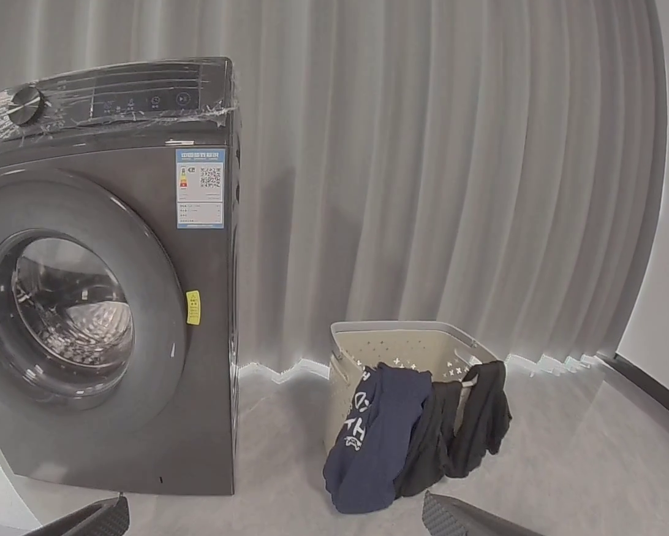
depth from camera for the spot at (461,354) 83.3 centimetres.
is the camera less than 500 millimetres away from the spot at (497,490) No.
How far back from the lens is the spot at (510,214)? 118.6 centimetres.
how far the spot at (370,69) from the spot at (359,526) 124.0 centimetres.
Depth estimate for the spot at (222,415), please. 50.9 centimetres.
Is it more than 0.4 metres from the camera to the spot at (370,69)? Yes.
